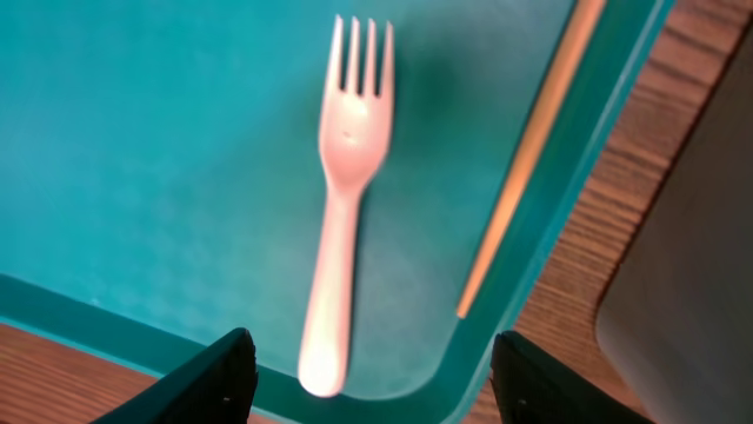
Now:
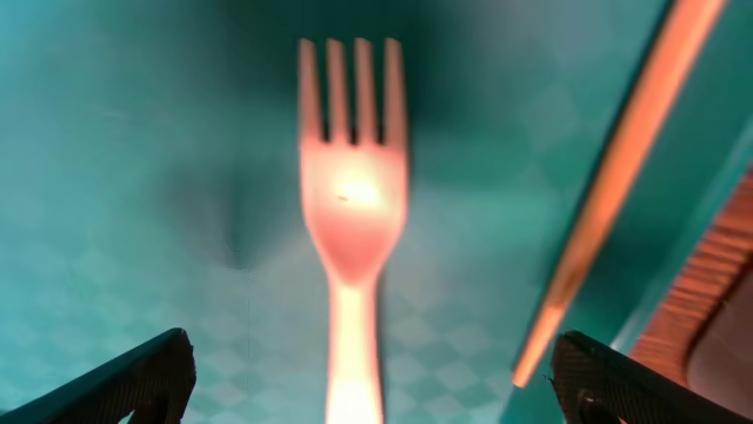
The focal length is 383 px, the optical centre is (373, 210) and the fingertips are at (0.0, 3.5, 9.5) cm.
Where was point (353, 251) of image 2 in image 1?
[347, 172]
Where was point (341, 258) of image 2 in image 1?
[339, 176]
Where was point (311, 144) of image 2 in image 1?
[331, 89]
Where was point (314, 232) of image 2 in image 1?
[324, 156]
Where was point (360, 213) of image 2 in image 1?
[356, 146]
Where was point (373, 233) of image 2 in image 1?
[363, 161]
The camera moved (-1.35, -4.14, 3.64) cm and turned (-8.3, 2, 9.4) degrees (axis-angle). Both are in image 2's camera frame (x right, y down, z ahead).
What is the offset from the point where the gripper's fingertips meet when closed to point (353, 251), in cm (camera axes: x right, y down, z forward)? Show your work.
Match in image 1: (347, 172)
Lens distortion: small
Corrected for the turn = (347, 172) rotated by (8.3, -2, -9.4) degrees = (322, 121)
Disparity in y = 121 - 251 = -130 px
Pixels from centre = 121 - 210 = -89 px
Depth = (focal length * move down - pixels from centre * move ahead) / disparity = (383 * (-4.14) - (-89) * 3.64) / (-130) = (-1585.62 - (-323.96)) / (-130) = -1261.66 / (-130) = 9.7 cm
Right of the camera = (x - centre x) * depth / focal length = (353 - 373) * 9.7 / 383 = -0.5 cm
Down from the camera = (y - centre y) * depth / focal length = (251 - 210) * 9.7 / 383 = 1.0 cm
From the fingertips = (right, down, depth) - fingertips = (-0.5, 1.0, 9.7) - (0.0, 3.5, 9.5) = (-0.5, -2.5, 0.2) cm
Would the fingertips close on that exact spot? no
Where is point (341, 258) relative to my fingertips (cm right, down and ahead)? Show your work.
Match in image 1: (339, 176)
Lens distortion: small
Corrected for the turn = (339, 176) rotated by (8.3, -2, -9.4) degrees = (315, 126)
Disparity in y = 126 - 258 = -132 px
Pixels from centre = 126 - 210 = -84 px
Depth = (focal length * move down - pixels from centre * move ahead) / disparity = (383 * (-4.14) - (-84) * 3.64) / (-132) = (-1585.62 - (-305.76)) / (-132) = -1279.86 / (-132) = 9.7 cm
Right of the camera = (x - centre x) * depth / focal length = (341 - 373) * 9.7 / 383 = -0.8 cm
Down from the camera = (y - centre y) * depth / focal length = (258 - 210) * 9.7 / 383 = 1.2 cm
From the fingertips = (right, down, depth) - fingertips = (-0.8, 1.2, 9.7) - (0.0, 3.5, 9.5) = (-0.8, -2.3, 0.2) cm
Would the fingertips close on that exact spot? no
